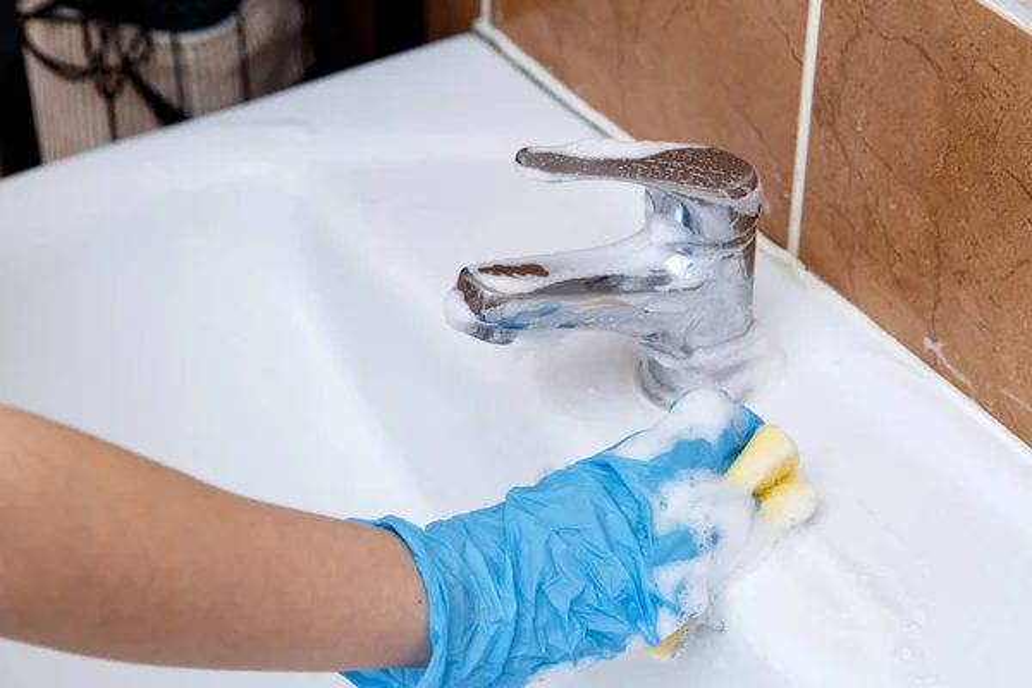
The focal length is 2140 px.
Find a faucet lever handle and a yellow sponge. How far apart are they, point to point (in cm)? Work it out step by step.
Faucet lever handle: pixel (647, 167), depth ~ 89.3 cm
Yellow sponge: pixel (771, 494), depth ~ 90.7 cm
Offset across the image ~ 14.7 cm
Depth offset = 90.7 - 89.3 = 1.4 cm
Distance = sqrt(offset across the image**2 + depth offset**2) = sqrt(14.7**2 + 1.4**2) = 14.8 cm
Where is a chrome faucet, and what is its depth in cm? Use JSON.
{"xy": [642, 267], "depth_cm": 92.4}
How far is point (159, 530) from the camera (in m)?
0.777
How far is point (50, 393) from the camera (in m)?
1.077
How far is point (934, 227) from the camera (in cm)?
91.8
